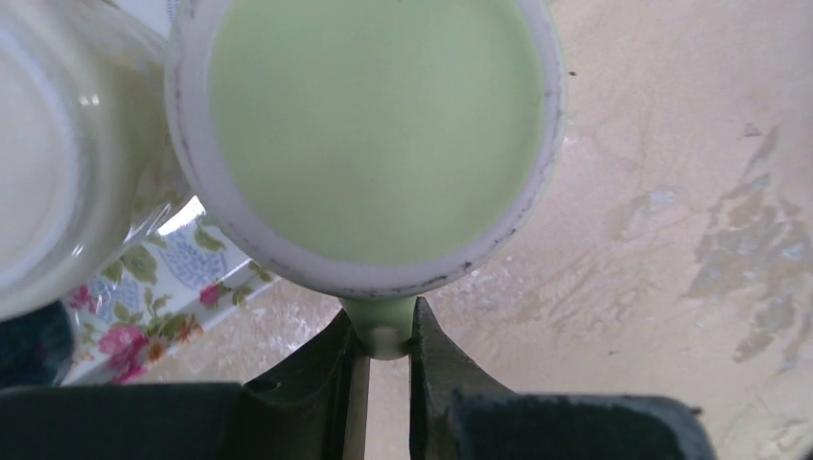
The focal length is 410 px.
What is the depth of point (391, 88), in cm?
7.8
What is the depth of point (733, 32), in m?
0.22
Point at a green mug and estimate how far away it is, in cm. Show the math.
Position in the image: (374, 125)
Edge pixels: (188, 179), (548, 179)
Span in the image = 548 - 188 = 360 px
Actual span ≈ 6.9 cm
Distance = focal length * actual span / span in the image = 410 * 6.9 / 360 = 7.9 cm
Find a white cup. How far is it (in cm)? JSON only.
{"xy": [48, 172], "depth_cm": 8.5}
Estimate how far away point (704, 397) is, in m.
0.31
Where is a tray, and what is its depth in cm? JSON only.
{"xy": [173, 278], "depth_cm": 18.0}
